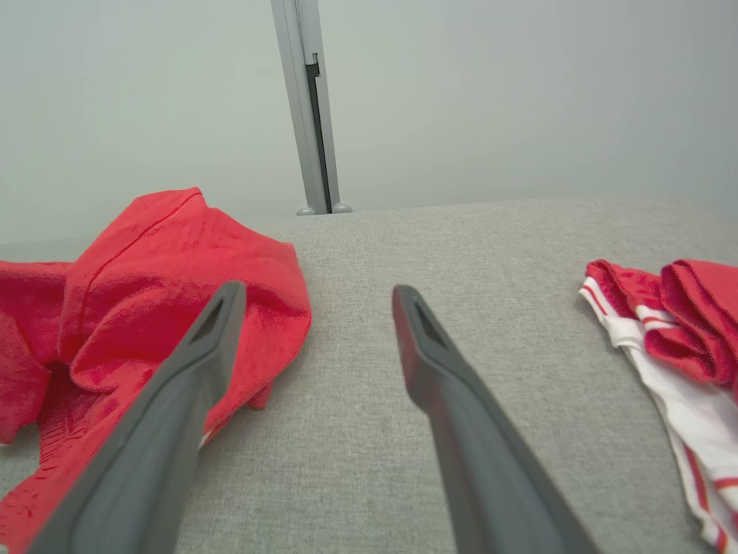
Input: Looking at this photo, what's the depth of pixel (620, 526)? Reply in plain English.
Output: It's about 15.7 centimeters away.
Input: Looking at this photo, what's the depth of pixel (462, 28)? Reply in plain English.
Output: It's about 55.7 centimeters away.
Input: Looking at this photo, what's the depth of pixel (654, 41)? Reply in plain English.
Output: It's about 55.7 centimeters away.
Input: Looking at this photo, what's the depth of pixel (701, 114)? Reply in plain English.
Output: It's about 60.5 centimeters away.
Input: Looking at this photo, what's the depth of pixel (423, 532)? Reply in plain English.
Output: It's about 15.6 centimeters away.
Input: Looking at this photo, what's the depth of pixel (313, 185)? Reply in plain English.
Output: It's about 68.8 centimeters away.
